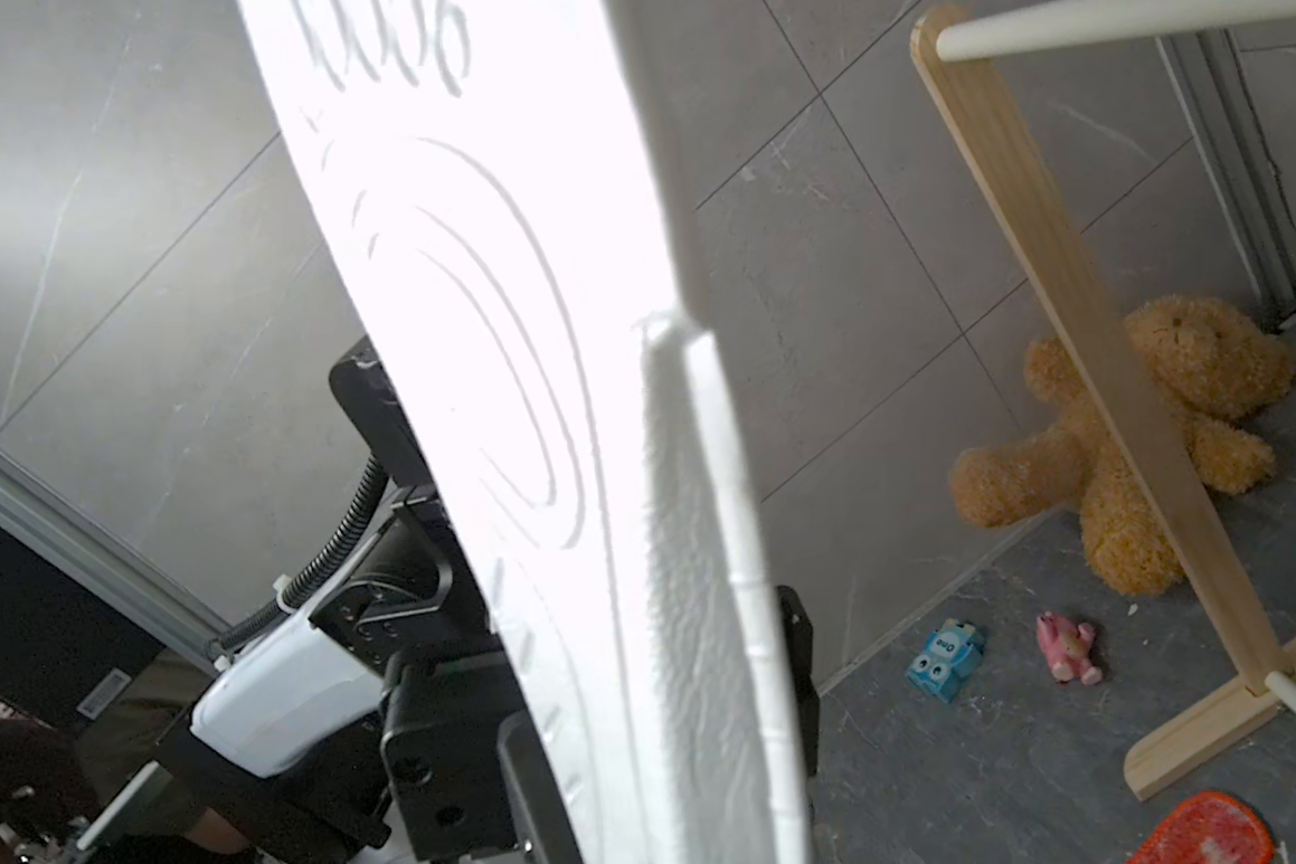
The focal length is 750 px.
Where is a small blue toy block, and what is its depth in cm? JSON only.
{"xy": [948, 656], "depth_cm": 69.7}
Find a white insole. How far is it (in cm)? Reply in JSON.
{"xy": [512, 282], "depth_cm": 8.5}
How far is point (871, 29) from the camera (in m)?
0.64
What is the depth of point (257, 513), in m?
0.71
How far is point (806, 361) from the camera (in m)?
0.73
